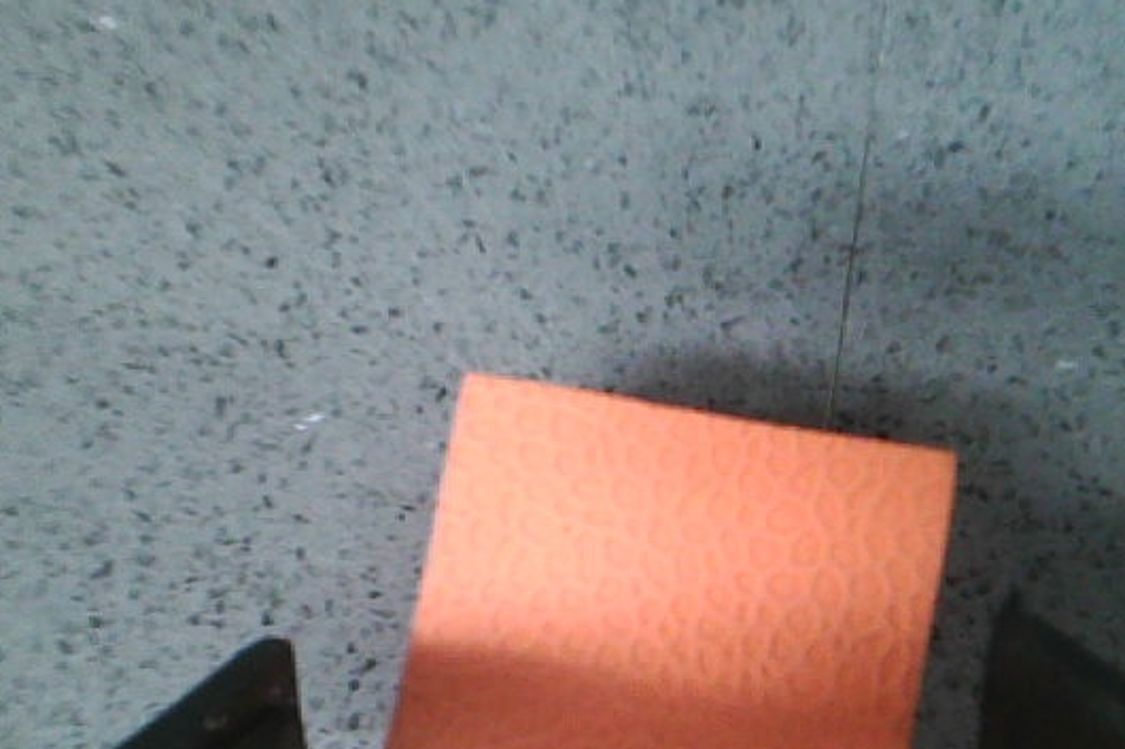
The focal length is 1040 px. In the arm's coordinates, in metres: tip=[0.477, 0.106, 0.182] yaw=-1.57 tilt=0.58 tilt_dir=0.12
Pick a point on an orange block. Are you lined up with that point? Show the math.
Orange block: pixel (652, 733)
Going straight down, the gripper lands at: (652, 702)
Gap right in the image ≈ 0.000 m
Gap up in the image ≈ -0.003 m
Image right, in the arm's axes = (cos(yaw), sin(yaw)) = (cos(-1.57), sin(-1.57)) = (0.001, -1.000)
Image up, in the arm's axes = (-sin(yaw), cos(yaw)) = (1.000, 0.001)
Move = gap right × image right + gap up × image up = 0.000 × (0.001, -1.000) + (-0.003) × (1.000, 0.001) = (-0.003, 0.000) m
Target = tip + move = (0.477, 0.106) + (-0.003, 0.000) = (0.474, 0.106) m
Length of the move = √((-0.003)² + 0.000²) = 0.003 m
Lined up (within 0.02 m)? 0.003 < 0.02, so yes
